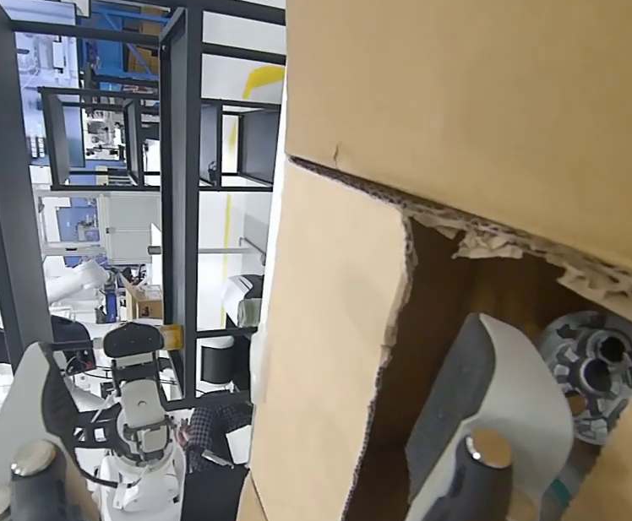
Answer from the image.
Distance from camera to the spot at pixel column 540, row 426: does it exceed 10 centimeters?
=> nope
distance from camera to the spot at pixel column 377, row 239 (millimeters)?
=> 151
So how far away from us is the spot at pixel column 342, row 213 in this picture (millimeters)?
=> 172
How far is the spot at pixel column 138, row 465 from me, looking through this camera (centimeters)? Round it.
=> 42
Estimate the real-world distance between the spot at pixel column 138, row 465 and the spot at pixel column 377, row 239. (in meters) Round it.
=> 0.43
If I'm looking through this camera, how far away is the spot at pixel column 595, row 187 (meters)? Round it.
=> 0.08
